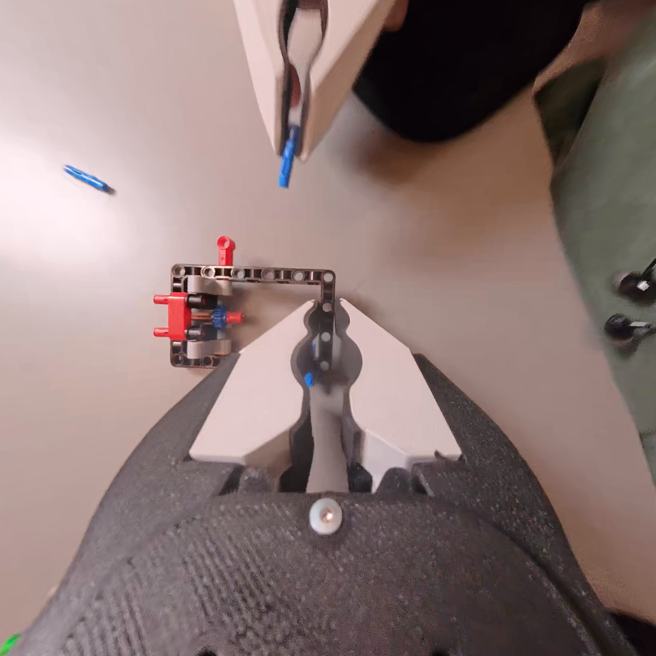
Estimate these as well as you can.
Of pixel (403, 423) and pixel (338, 288), the lower depth value goes to pixel (403, 423).
Judging by eye, pixel (650, 228) is 13.9 cm from the camera.
The estimated distance from pixel (133, 419) to pixel (650, 228) is 28.9 cm.
Pixel (560, 31) is at a depth of 18.6 cm.
Of pixel (133, 419) and pixel (480, 353), nearest the camera position is pixel (133, 419).
Relative to the camera, pixel (615, 126) sits at a depth of 15.1 cm.
From pixel (560, 31) to pixel (403, 423) it is 28.8 cm.
